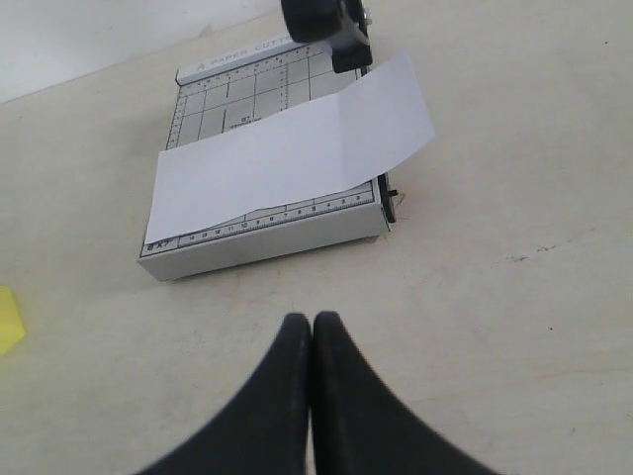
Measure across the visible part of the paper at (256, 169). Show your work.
Actual size ≈ 21.4 cm
Opposite edges: (150, 214), (423, 101)
Apparent size = sqrt((423 - 150)^2 + (214 - 101)^2) = 295 px
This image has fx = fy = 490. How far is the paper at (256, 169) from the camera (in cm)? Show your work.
Depth = focal length * actual size / apparent size = 490 * 21.4 / 295 = 35.5 cm
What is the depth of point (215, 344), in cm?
32.7
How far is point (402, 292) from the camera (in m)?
0.304
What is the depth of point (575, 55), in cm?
37.7
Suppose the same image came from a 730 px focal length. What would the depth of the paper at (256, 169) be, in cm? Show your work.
Depth = focal length * actual size / apparent size = 730 * 21.4 / 295 = 53.0 cm
